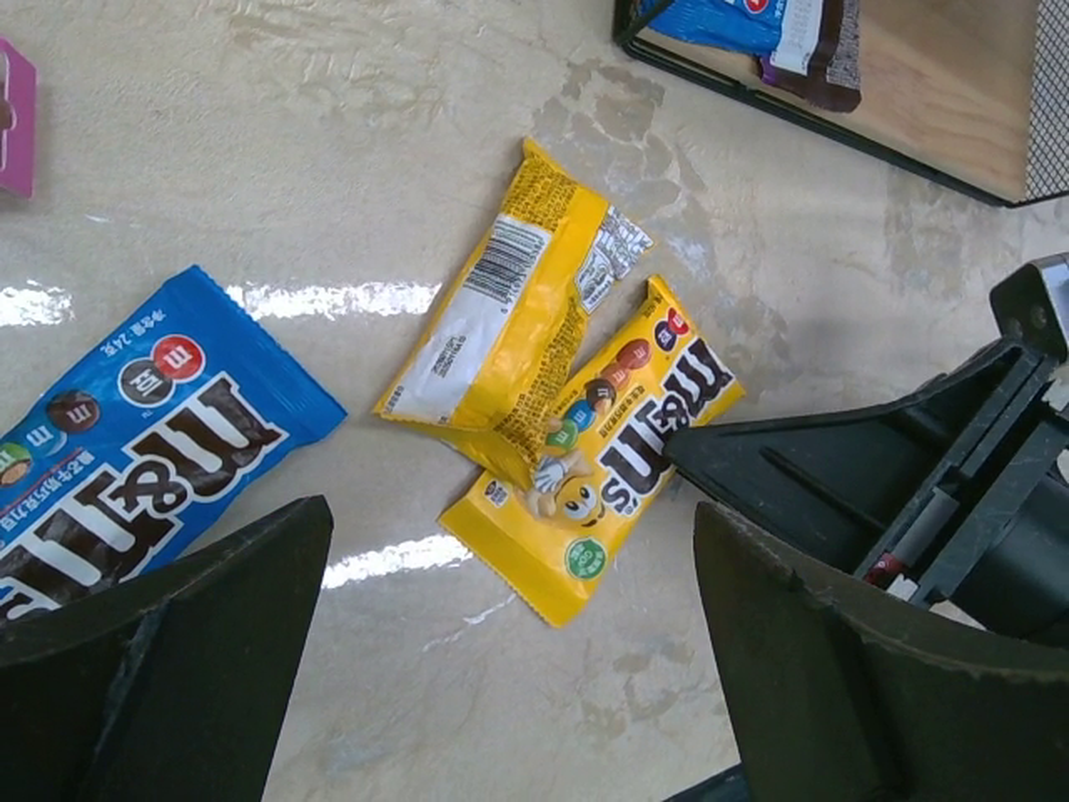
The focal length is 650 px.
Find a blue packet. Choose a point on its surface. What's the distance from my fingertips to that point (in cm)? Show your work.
Where the fingertips would meet: at (509, 514), depth ≈ 14.8 cm
Blue packet: at (187, 405), depth ≈ 18.5 cm
Forward = object depth − fingertip depth = 18.5 − 14.8 = 3.7 cm
Right of the fingertips ≈ -9.4 cm
Down from the fingertips ≈ -2.5 cm
Total distance = √(forward² + right² + down²) = √(3.7² + (-9.4)² + (-2.5)²) = 10.4 cm
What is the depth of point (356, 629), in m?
0.223
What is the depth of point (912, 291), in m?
0.363
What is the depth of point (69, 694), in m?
0.066
